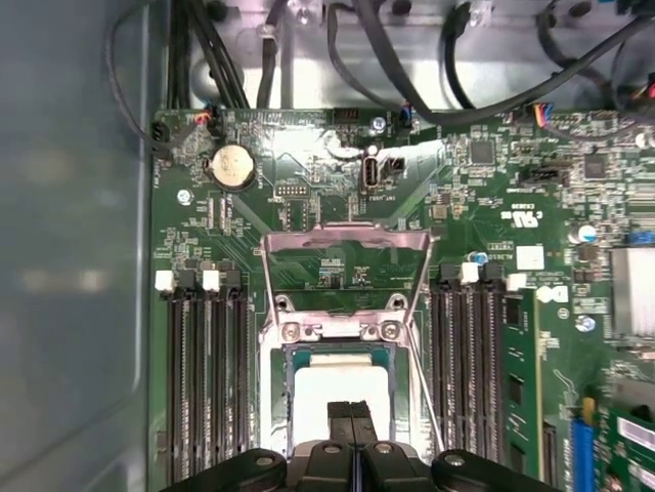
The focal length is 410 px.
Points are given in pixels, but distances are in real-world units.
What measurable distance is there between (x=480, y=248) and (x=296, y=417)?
0.389 feet

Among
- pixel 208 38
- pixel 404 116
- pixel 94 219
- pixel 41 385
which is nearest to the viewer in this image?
pixel 41 385

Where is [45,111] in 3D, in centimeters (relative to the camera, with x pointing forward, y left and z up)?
(12.4, 8.6, 4.3)

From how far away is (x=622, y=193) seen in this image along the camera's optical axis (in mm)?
203

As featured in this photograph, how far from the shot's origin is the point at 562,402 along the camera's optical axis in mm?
195

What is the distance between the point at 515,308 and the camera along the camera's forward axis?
0.586 feet

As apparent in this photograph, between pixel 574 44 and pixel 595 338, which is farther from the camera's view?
pixel 574 44

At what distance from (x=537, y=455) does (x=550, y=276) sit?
8.3cm

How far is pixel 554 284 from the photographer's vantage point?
7.84 inches

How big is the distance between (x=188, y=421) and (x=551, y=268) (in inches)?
7.45

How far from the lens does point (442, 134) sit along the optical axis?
0.664ft

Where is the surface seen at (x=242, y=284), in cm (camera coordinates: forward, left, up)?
(18.3, 3.7, -1.5)

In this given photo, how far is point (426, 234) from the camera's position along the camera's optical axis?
0.648 feet

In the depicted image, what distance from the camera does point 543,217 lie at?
7.91 inches

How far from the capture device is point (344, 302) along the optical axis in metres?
0.195

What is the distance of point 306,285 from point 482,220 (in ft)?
0.302

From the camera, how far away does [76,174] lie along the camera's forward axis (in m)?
0.139

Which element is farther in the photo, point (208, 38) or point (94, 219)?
point (208, 38)

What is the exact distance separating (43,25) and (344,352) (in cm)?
16.4

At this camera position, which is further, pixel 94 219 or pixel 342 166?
pixel 342 166

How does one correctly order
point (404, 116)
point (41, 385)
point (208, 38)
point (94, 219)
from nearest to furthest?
point (41, 385) < point (94, 219) < point (404, 116) < point (208, 38)

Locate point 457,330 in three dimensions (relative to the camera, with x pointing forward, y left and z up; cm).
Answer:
(19.3, -6.3, -3.8)

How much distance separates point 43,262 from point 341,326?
0.392 ft
